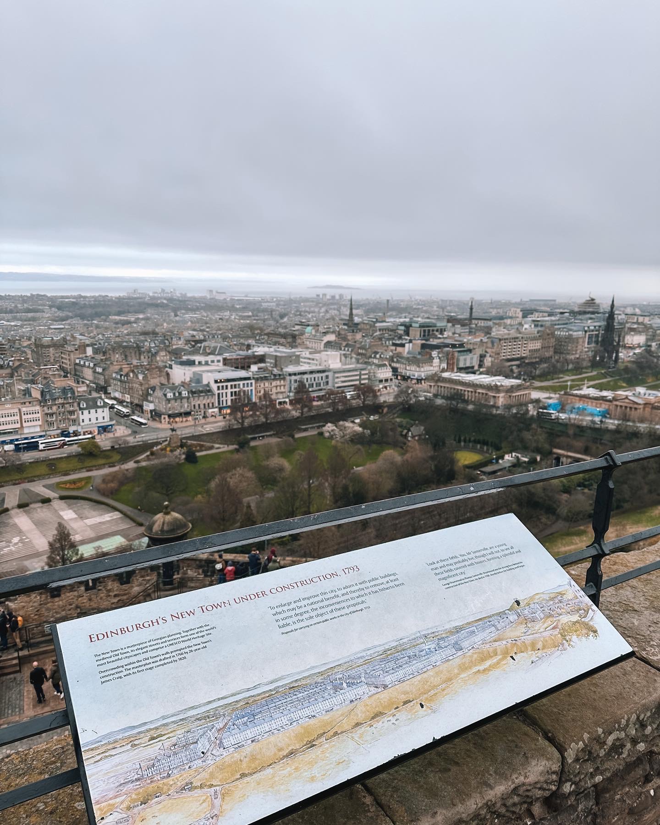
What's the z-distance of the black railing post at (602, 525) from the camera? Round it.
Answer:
1.8m
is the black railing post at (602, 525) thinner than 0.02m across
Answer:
no
